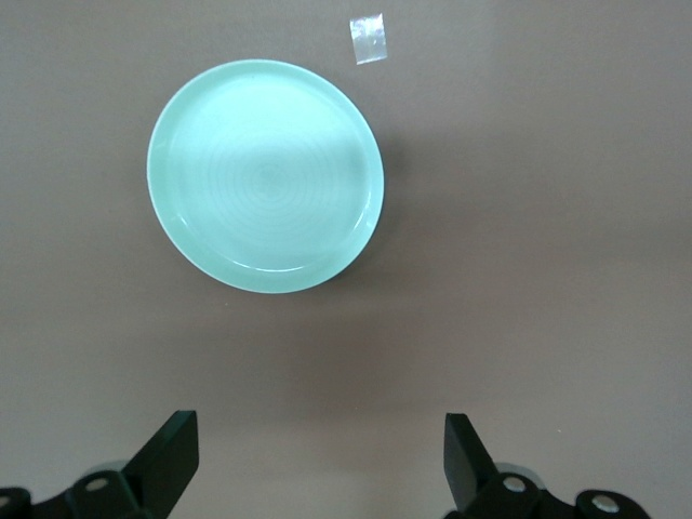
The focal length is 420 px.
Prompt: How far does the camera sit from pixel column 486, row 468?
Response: 11.4 cm

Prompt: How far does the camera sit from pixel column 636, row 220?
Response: 36.9 cm

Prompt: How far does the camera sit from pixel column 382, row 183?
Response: 33.7 cm

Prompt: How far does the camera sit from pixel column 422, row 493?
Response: 49.2 cm

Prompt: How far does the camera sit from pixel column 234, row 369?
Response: 41.6 cm

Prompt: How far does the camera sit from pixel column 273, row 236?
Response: 36.2 cm

